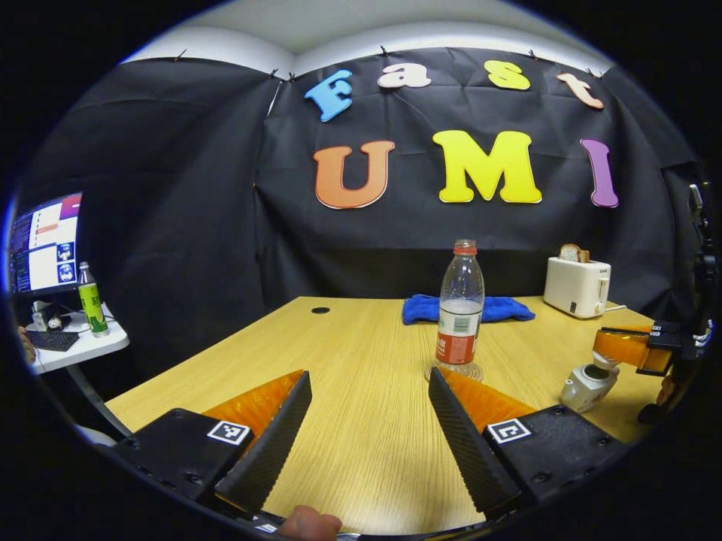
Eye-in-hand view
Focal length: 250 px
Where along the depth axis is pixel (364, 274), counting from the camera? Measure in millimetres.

About 755 millimetres

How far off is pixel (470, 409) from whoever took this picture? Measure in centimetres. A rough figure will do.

About 9 centimetres

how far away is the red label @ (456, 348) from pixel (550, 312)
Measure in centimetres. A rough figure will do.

About 41 centimetres

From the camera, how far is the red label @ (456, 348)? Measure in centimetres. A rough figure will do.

About 27 centimetres

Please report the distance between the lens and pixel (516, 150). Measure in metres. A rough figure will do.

About 0.56 metres

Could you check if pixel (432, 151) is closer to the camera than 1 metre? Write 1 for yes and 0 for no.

1

